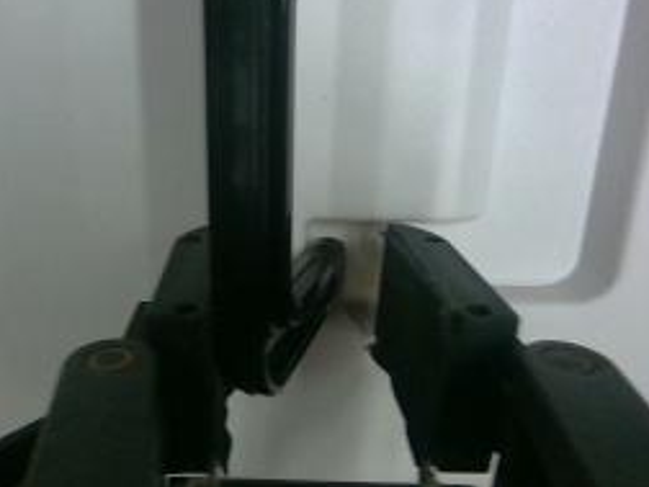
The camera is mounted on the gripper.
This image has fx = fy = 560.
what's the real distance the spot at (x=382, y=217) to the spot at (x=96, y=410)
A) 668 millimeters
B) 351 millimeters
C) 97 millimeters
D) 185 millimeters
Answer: C
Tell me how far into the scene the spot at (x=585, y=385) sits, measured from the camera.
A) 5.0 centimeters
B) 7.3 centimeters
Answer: B
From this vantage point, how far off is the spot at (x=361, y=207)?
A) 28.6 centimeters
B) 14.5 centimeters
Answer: B
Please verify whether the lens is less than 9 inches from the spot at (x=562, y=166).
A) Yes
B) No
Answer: A
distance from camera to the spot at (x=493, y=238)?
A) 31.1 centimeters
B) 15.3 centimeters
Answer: B
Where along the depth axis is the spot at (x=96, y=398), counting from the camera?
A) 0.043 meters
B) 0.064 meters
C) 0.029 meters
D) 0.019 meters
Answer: B
